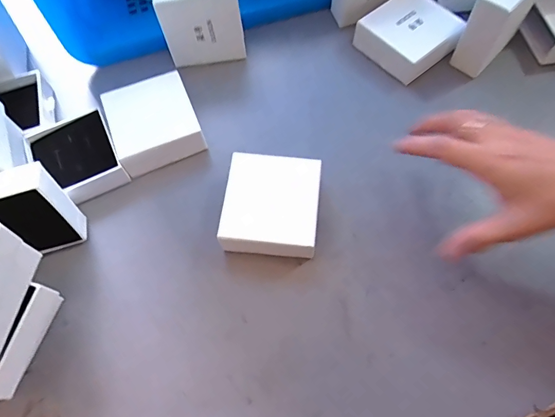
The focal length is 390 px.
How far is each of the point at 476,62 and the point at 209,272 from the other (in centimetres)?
37.7

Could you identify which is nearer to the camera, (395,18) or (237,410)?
(237,410)

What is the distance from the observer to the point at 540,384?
1.116ft

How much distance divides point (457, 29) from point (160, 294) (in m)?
0.428

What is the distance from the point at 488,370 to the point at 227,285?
0.244 m

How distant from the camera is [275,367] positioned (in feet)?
1.136

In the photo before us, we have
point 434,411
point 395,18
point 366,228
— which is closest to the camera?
point 434,411

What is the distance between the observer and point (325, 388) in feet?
1.113

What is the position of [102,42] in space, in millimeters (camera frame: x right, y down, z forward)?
(-223, -211, 496)

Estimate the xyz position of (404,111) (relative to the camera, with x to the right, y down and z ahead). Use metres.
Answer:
(0.154, -0.118, 0.478)

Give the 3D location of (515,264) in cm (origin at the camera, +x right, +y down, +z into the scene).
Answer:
(23.2, 5.4, 38.6)

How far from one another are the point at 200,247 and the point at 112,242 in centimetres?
9.3

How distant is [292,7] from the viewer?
520 mm

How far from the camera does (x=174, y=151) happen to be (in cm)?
43.5

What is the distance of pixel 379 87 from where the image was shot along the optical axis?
1.577 ft

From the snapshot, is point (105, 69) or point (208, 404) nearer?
point (208, 404)

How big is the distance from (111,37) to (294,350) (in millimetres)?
442

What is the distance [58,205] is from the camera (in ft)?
1.189

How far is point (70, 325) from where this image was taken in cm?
37.2

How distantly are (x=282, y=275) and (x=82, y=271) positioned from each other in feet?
0.659

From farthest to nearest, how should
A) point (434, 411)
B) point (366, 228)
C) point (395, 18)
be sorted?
point (395, 18), point (366, 228), point (434, 411)

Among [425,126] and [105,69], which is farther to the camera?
[105,69]

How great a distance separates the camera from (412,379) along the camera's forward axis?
1.131ft
